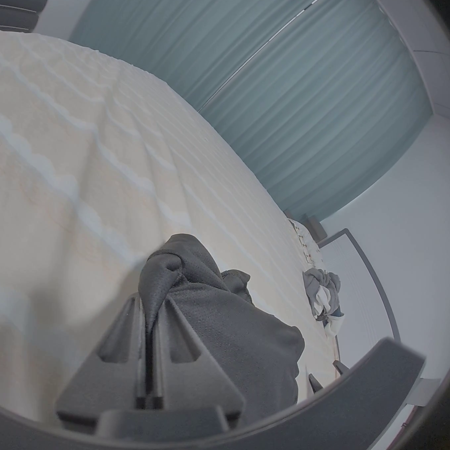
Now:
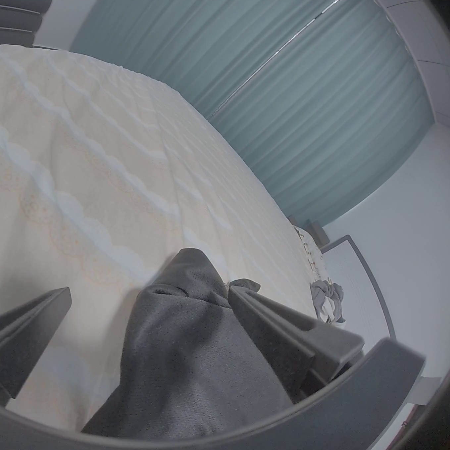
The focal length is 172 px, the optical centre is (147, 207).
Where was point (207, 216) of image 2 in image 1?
[141, 152]
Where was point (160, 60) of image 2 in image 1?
[152, 53]
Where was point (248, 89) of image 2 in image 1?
[240, 79]
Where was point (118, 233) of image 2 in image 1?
[17, 130]
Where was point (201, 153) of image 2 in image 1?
[167, 120]
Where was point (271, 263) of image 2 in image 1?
[241, 229]
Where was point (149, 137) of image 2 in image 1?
[96, 92]
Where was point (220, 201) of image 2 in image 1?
[173, 153]
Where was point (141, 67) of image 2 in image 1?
[135, 59]
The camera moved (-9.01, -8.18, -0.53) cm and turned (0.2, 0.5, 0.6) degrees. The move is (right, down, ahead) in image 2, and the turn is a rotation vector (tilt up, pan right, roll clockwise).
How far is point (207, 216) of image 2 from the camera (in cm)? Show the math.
Same point in image 1: (141, 152)
Lens distortion: small
Corrected for the turn = (141, 152) rotated by (-0.2, -0.5, -0.6) degrees = (139, 153)
Parallax in x = 139 − 207 = -68 px
Pixels from centre = 139 − 147 = -8 px
Depth = (focal length × move right − pixels from centre × move ahead) ÷ parallax = (172 × (-9.01) − (-8) × (-0.53)) ÷ (-68) = (-1549.72 − 4.24) ÷ (-68) = -1553.96 ÷ (-68) = 22.9 cm
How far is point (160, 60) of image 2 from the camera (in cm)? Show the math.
Same point in image 1: (152, 53)
Lens distortion: too large to triangulate
Depth by eye ≈ 120.4 cm
